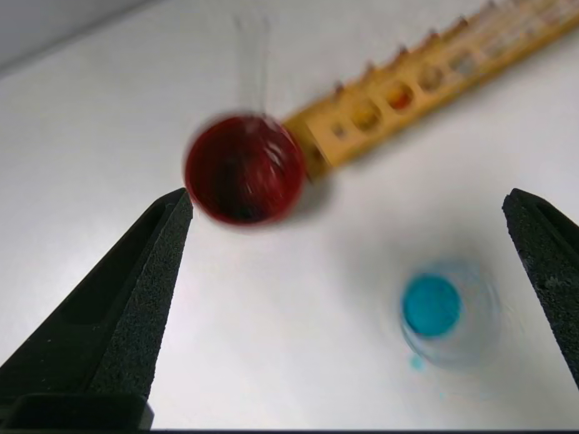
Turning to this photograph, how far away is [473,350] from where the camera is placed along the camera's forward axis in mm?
364

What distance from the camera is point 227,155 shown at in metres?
0.342

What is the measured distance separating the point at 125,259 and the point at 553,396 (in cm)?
42.5

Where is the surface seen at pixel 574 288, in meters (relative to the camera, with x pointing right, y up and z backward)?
(0.062, -0.016, -0.084)

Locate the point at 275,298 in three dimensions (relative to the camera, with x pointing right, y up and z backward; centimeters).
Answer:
(-1.2, -7.2, -35.9)

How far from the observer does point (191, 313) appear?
1.164ft

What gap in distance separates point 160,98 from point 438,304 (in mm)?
315

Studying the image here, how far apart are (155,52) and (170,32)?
0.024 m

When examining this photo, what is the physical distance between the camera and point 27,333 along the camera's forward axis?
1.139 ft

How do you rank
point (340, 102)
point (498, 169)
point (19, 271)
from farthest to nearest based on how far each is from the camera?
1. point (498, 169)
2. point (19, 271)
3. point (340, 102)

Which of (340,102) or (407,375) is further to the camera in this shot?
(407,375)

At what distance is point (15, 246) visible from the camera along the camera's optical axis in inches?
13.88

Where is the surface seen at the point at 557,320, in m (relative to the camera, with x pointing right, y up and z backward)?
(0.064, -0.025, -0.091)

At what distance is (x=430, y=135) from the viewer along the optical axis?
0.379 metres

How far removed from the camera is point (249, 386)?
352 mm

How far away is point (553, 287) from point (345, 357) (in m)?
0.288

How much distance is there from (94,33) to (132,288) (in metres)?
0.368

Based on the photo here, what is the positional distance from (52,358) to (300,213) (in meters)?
0.302

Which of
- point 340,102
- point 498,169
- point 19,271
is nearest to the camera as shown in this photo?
point 340,102

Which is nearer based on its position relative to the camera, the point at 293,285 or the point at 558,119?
the point at 293,285

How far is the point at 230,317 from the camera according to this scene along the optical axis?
0.356 metres

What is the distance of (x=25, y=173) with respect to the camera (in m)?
0.358

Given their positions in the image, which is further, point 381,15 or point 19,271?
point 381,15
